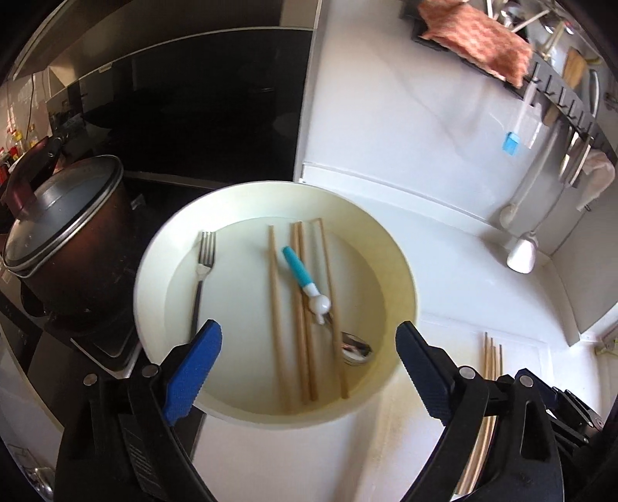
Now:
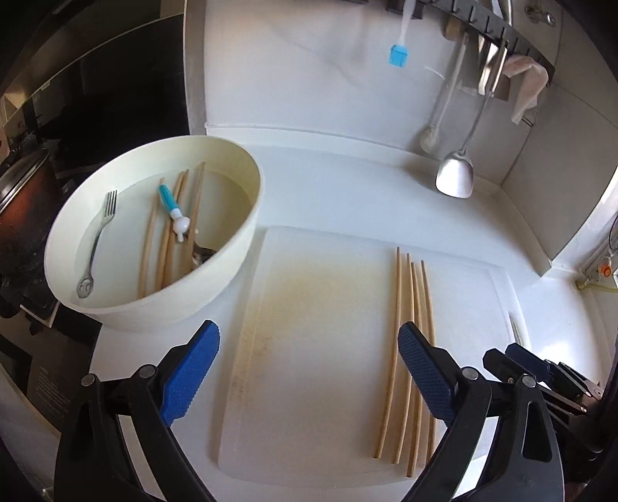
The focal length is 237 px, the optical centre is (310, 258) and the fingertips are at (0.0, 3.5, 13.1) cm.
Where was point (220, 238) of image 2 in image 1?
[362, 324]
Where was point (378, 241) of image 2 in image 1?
[471, 325]
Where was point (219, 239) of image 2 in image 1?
[362, 327]
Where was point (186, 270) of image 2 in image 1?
[338, 363]
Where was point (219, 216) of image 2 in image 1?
[353, 294]
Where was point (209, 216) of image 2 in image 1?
[343, 294]
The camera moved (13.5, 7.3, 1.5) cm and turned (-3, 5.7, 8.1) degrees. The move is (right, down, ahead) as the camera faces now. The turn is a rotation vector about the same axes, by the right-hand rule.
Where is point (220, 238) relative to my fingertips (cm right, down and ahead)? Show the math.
Match in image 1: (362, 324)
Lens distortion: small
Without the rotation = (362, 324) rotated by (3, -5.7, -8.1) degrees = (345, 304)
Disparity in x = 345 - 220 = 125 px
Pixels from centre = 345 - 310 = 35 px
Depth = (focal length * move right - pixels from centre * move ahead) / disparity = (237 * 13.5 - 35 * 1.5) / 125 = (3199.5 - 52.5) / 125 = 3147 / 125 = 25.2 cm
Right of the camera: about -10.0 cm
Down from the camera: about -2.2 cm
From the fingertips = (right, down, depth) - fingertips = (-10.0, -2.2, 25.2) - (0.0, 3.5, 13.1) = (-10.0, -5.7, 12.1) cm
If I closed now, would that point be between the fingertips? no
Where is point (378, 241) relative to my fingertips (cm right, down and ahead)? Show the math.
Match in image 1: (471, 325)
Lens distortion: too large to triangulate
Depth by eye: about 29.2 cm
Right of the camera: about 8.7 cm
Down from the camera: about -2.1 cm
From the fingertips = (right, down, depth) - fingertips = (8.7, -2.1, 29.2) - (0.0, 3.5, 13.1) = (8.7, -5.6, 16.1) cm
If I closed now, would that point be between the fingertips? no
